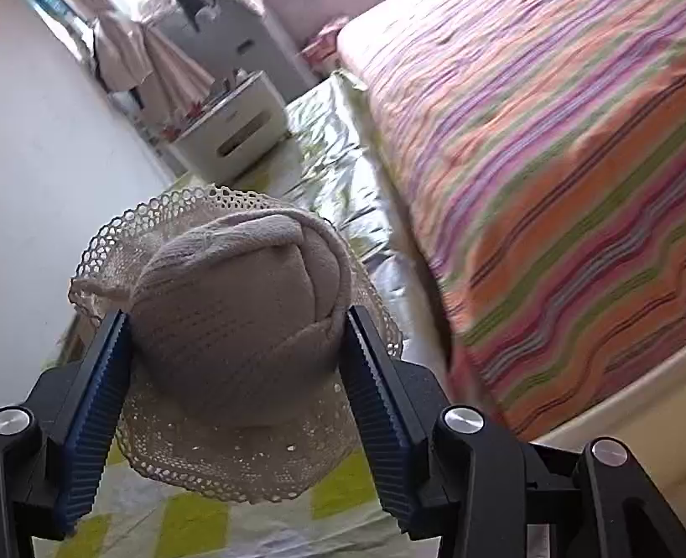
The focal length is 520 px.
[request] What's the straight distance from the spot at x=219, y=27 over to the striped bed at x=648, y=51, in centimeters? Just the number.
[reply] 198.5
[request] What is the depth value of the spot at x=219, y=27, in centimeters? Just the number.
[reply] 195.2
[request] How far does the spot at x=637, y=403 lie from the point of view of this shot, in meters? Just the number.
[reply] 0.190
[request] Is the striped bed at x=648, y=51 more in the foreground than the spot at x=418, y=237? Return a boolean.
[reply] true
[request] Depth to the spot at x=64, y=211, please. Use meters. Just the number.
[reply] 1.178
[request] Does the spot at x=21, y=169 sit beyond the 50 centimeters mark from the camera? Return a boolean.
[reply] true
